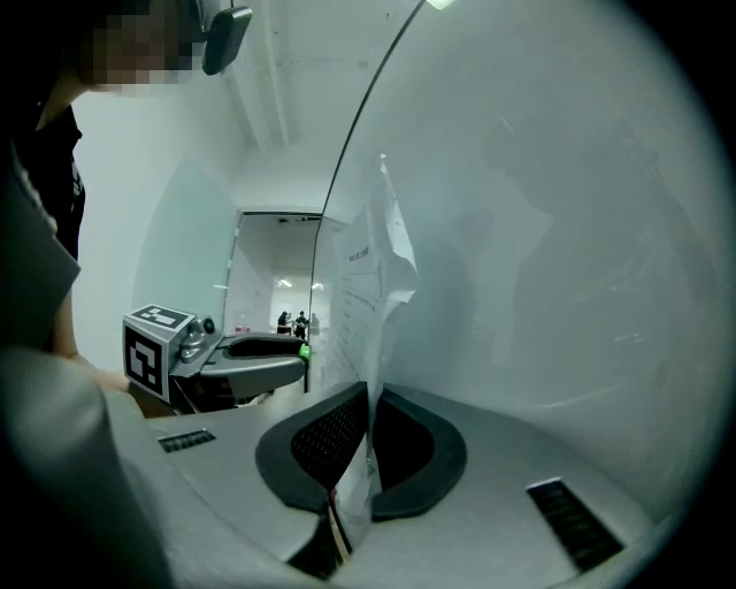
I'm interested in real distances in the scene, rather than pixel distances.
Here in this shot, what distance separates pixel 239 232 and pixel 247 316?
1.040 m

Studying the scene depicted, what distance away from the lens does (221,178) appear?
1.270 meters

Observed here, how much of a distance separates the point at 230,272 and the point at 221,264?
0.387 ft

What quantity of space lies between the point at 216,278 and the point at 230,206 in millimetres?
676

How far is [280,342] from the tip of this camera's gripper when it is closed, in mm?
129

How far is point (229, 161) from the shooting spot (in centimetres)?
131.0

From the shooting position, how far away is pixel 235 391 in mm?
121

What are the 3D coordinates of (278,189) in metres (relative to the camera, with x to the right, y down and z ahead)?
(-0.945, -1.091, 1.560)

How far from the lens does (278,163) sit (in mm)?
1600

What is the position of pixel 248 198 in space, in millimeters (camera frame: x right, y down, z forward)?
(-1245, -982, 1474)

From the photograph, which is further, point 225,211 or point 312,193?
point 312,193

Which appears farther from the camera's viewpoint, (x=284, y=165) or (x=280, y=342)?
(x=284, y=165)

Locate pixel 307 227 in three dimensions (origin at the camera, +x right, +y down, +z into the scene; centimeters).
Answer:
(-117.5, -126.4, 314.7)

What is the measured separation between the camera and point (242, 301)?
5.832ft

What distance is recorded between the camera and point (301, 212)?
5.134 feet

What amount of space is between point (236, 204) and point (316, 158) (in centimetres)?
105.0

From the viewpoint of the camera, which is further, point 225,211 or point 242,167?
point 242,167

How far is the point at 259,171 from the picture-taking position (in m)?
1.538

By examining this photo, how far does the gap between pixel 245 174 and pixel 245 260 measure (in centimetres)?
100.6

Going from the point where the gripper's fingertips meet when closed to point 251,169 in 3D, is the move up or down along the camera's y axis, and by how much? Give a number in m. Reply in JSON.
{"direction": "up", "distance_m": 1.461}

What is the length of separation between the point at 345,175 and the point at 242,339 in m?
0.340

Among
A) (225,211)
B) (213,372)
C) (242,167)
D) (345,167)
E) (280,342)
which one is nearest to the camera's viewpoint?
(213,372)

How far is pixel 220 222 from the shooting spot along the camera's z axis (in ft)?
3.815

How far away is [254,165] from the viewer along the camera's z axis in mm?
1537

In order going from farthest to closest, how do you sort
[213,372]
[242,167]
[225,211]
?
[242,167] > [225,211] > [213,372]

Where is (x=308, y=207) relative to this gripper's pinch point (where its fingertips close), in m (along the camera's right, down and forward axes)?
(-0.586, -0.898, 1.474)
